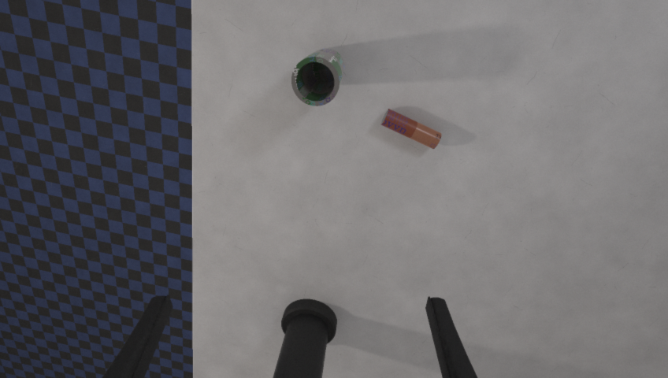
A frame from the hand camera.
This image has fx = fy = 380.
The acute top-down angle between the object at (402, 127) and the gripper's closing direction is 23°.
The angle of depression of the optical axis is 62°.
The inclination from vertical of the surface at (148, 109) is 90°.
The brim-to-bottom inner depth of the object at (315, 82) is 3.1 in.
